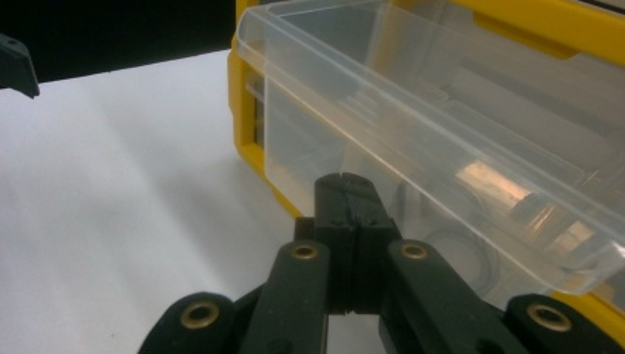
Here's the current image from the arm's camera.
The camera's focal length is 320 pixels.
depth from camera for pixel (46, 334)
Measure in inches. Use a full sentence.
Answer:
Pixel (46, 334) appears at a camera distance of 7.9 in.
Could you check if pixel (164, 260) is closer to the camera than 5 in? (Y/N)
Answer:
N.
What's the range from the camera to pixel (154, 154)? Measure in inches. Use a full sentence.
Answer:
The distance from the camera to pixel (154, 154) comes out to 13.0 in.
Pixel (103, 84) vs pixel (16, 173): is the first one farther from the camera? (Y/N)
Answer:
Y.
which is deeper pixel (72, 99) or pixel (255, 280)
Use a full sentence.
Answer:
Of pixel (72, 99) and pixel (255, 280), the camera is farther from pixel (72, 99).
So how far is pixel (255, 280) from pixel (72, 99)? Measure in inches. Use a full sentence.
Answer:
From pixel (255, 280) to pixel (72, 99) it is 12.5 in.
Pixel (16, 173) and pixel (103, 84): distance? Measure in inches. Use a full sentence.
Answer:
Going straight from pixel (16, 173) to pixel (103, 84) covers 6.4 in.
